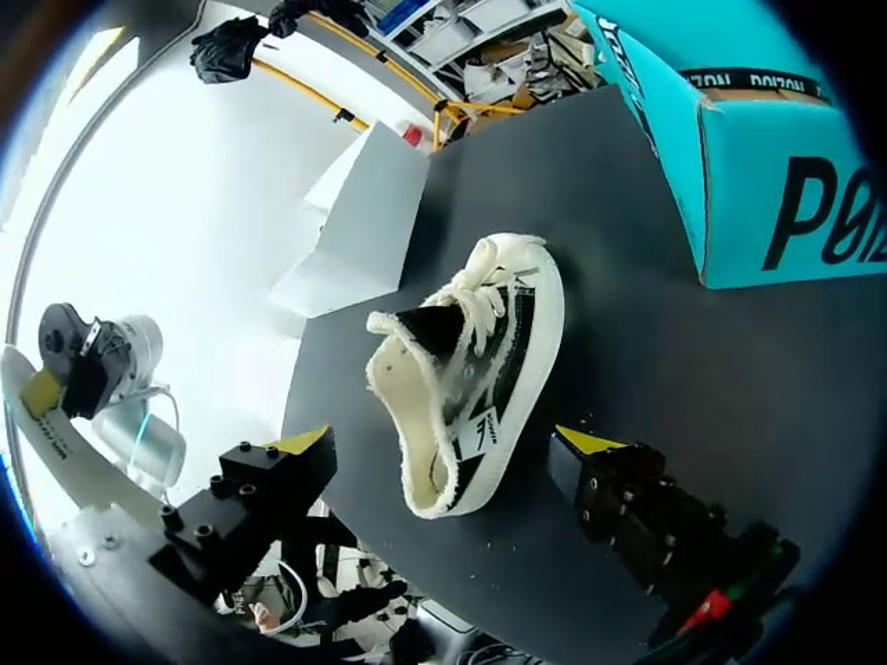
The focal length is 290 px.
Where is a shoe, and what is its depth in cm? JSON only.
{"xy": [460, 367], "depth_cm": 17.8}
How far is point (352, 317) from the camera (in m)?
0.508
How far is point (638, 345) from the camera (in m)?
0.181
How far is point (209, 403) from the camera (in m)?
1.121
